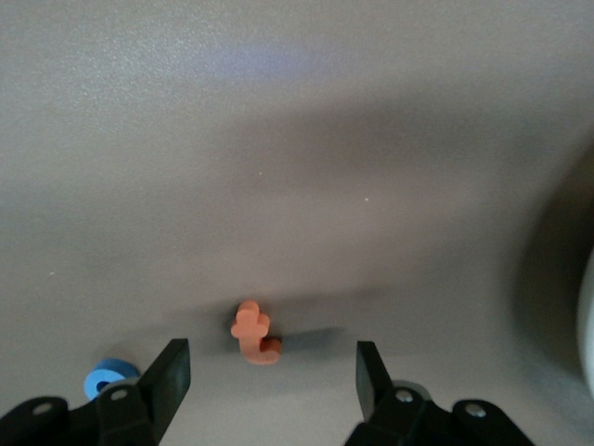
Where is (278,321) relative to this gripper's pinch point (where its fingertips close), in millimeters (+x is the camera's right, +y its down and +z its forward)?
(1, -15, 3)

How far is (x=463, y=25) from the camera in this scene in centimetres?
12.4

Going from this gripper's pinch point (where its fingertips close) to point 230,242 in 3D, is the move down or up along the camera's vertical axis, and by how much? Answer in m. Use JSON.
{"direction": "up", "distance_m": 0.052}

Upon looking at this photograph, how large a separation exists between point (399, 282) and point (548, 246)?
0.063 meters

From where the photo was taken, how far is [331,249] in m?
0.154

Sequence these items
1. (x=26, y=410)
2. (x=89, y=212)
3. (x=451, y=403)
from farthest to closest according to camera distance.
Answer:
(x=451, y=403) > (x=89, y=212) > (x=26, y=410)

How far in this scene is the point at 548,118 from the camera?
133 mm

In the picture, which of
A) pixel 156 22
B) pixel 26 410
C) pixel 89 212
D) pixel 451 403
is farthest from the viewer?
pixel 451 403

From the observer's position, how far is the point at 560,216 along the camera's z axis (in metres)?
0.145

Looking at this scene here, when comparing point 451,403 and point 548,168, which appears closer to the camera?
point 548,168

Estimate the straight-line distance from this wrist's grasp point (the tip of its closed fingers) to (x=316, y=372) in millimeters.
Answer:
26

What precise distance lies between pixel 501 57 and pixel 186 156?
0.123 m

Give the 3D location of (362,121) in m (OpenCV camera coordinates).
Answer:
(0.024, -0.039, 0.136)

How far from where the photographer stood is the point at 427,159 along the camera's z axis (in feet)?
0.459

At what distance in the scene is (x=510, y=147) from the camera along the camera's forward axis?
5.39 inches

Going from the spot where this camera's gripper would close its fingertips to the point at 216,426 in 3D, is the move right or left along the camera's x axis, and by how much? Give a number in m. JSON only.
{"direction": "left", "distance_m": 0.033}

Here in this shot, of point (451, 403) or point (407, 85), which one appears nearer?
point (407, 85)

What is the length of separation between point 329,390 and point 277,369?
2.9cm

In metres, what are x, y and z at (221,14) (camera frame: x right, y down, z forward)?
(-0.028, -0.074, 0.126)

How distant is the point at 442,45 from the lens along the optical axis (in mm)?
127

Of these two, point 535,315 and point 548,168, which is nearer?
point 548,168

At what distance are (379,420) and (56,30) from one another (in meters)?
0.169

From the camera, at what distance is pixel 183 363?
0.146 meters

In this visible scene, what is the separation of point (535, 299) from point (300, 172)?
118 mm

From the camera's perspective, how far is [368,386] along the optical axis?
0.125m

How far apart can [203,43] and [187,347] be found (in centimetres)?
12.0

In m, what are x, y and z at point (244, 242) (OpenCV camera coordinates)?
(-0.023, 0.008, 0.154)
